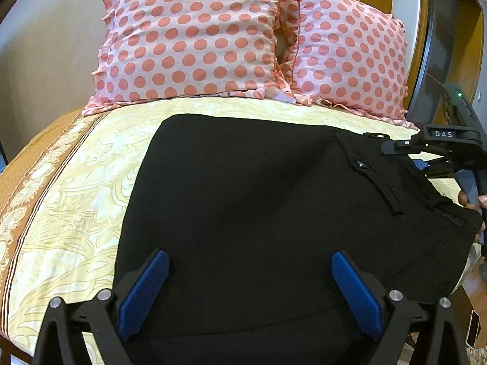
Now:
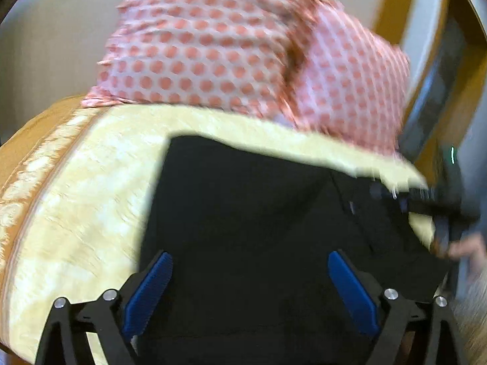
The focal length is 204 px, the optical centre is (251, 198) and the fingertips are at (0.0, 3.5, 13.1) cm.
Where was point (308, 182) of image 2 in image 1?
[309, 146]
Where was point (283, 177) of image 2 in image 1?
[280, 143]
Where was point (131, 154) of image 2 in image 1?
[128, 145]
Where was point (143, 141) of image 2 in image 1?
[139, 132]
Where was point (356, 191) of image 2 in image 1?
[365, 150]
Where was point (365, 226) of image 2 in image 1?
[379, 185]
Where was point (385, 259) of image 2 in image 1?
[406, 220]
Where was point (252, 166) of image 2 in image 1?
[244, 133]
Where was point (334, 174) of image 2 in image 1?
[338, 135]
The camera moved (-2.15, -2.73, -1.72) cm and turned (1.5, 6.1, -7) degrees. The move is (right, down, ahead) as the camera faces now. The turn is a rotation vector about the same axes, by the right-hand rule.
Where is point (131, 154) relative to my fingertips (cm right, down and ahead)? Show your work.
Match in image 1: (128, 145)
Lens distortion: too large to triangulate
Depth ≈ 23.0 cm
Right of the camera ≈ -15.6 cm
Down from the camera ≈ -5.8 cm
From the fingertips = (right, down, depth) - fingertips = (-15.6, -5.8, 23.0) - (0.0, 3.5, 13.1) = (-15.6, -9.3, 9.9) cm
If I closed now, would that point be between the fingertips? no
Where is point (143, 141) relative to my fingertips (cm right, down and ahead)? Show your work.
Match in image 1: (139, 132)
Lens distortion: too large to triangulate
Depth ≈ 25.7 cm
Right of the camera ≈ -15.5 cm
Down from the camera ≈ -8.3 cm
From the fingertips = (right, down, depth) - fingertips = (-15.5, -8.3, 25.7) - (0.0, 3.5, 13.1) = (-15.5, -11.8, 12.6) cm
If I closed now, would that point be between the fingertips? no
